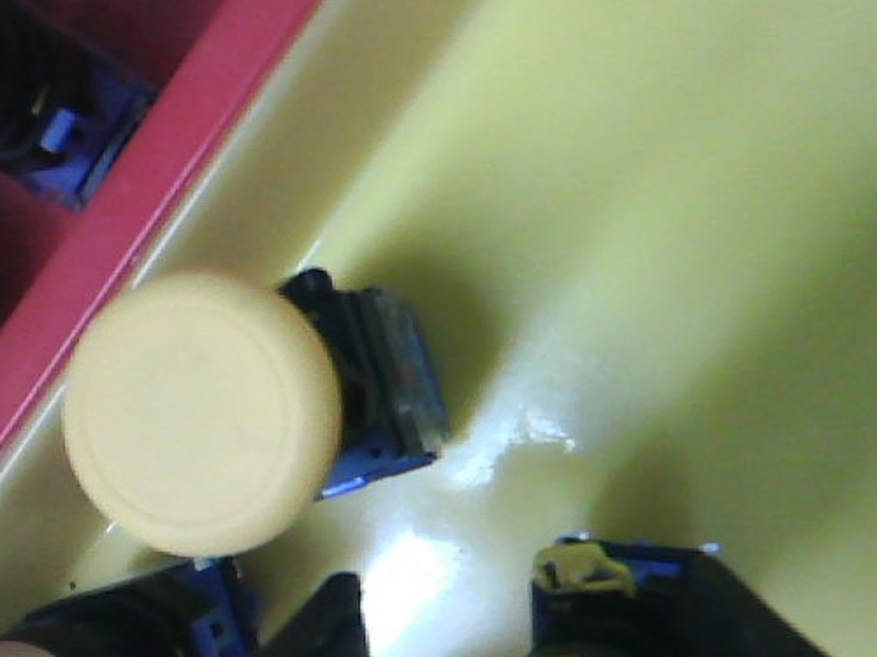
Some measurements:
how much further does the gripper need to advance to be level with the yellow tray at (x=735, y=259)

8.2 cm

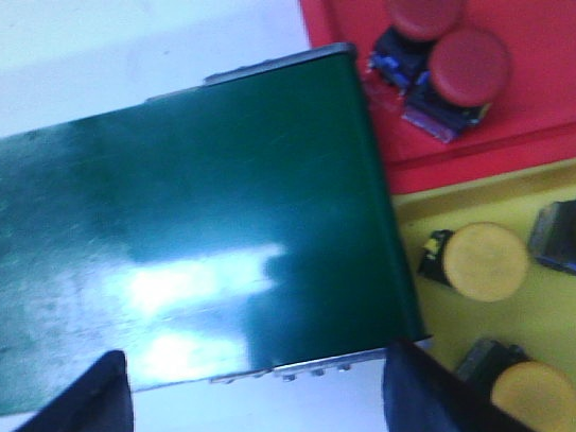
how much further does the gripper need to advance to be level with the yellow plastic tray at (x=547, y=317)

18.2 cm

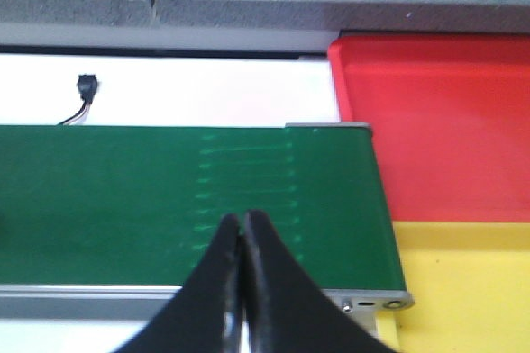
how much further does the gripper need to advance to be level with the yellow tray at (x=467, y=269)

22.0 cm

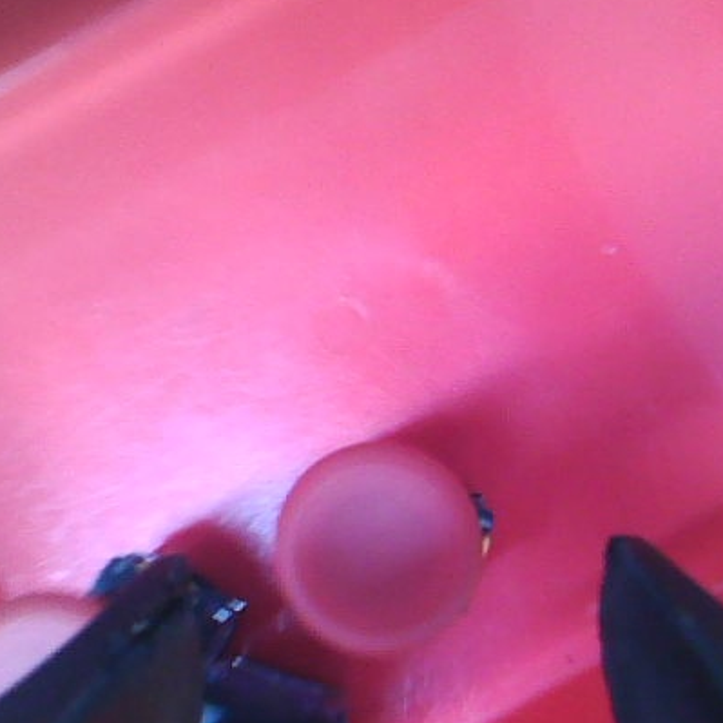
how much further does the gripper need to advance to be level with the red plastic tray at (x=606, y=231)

14.1 cm

